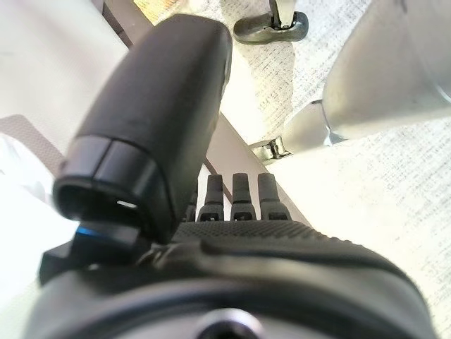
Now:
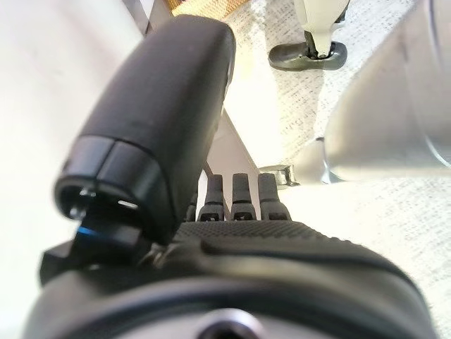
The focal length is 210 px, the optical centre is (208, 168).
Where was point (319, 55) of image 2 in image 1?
[282, 25]
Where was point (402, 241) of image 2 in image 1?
[385, 191]
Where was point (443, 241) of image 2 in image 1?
[421, 183]
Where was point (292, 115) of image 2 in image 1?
[267, 89]
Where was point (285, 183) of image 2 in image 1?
[272, 157]
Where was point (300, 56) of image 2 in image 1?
[264, 27]
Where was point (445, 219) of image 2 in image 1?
[418, 163]
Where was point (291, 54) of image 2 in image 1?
[255, 26]
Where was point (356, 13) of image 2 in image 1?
out of view
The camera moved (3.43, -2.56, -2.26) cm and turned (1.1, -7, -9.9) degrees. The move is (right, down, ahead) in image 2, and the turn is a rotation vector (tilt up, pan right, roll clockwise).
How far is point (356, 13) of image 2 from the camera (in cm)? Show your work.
Match in image 1: out of view, so can't triangulate
Depth ≈ 56.0 cm
